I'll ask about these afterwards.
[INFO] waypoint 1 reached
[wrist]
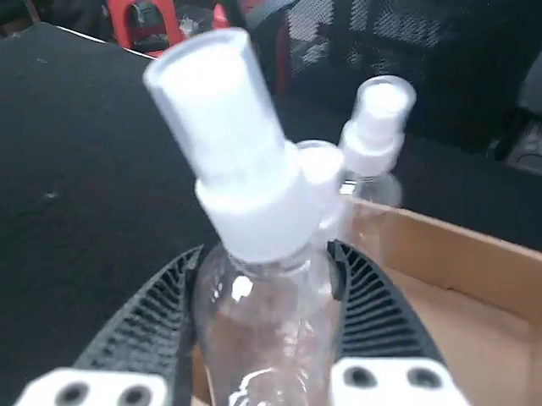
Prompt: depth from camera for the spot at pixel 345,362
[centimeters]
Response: Its depth is about 8.1 centimeters.

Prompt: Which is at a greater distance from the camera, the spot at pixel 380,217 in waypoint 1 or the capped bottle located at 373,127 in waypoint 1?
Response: The spot at pixel 380,217 in waypoint 1.

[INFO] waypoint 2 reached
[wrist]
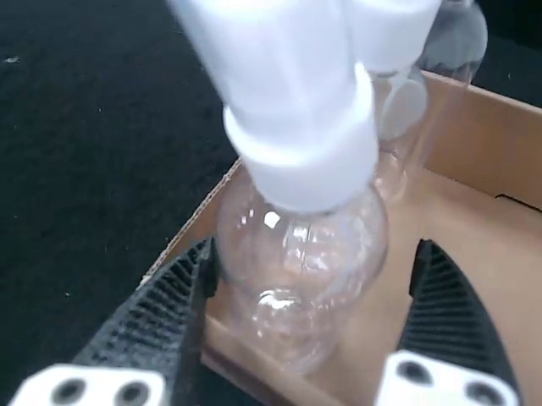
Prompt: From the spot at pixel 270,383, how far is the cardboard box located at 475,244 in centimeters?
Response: That's roughly 12.5 centimeters.

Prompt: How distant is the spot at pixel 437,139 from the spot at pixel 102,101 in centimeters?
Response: Roughly 19.4 centimeters in a straight line.

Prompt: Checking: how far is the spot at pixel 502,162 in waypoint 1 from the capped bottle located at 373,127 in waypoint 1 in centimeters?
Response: Just about 22.9 centimeters.

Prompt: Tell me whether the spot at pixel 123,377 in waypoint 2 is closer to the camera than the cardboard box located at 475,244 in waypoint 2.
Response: yes

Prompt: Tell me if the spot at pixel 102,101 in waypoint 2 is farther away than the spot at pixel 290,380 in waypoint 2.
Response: yes

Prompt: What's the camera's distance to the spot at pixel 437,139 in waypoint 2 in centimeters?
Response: Maybe 18.7 centimeters.

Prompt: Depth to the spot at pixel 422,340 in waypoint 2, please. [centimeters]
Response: Roughly 8.1 centimeters.

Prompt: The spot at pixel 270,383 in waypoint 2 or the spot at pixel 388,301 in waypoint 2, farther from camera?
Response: The spot at pixel 388,301 in waypoint 2 lies farther out.

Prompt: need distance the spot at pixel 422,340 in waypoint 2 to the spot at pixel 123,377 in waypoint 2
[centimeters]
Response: The distance is about 6.2 centimeters.

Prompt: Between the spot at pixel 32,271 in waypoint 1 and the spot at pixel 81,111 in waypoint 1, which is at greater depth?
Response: The farther one is the spot at pixel 81,111 in waypoint 1.

